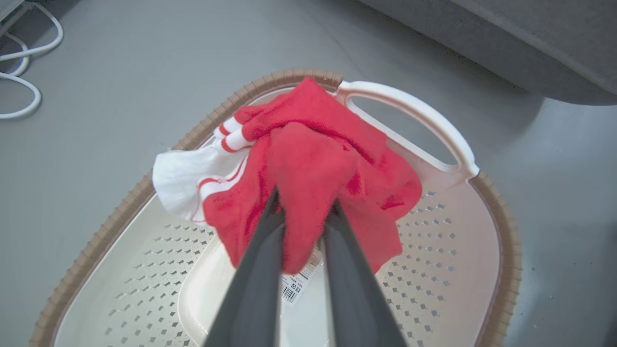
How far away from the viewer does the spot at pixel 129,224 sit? 17.5 centimeters
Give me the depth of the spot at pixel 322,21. 39.2 centimeters
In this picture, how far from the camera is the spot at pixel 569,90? 25.7 centimeters
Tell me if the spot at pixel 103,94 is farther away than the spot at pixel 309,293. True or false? True
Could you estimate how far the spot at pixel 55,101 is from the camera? 33.4 centimeters
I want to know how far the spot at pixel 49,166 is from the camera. 31.0 centimeters
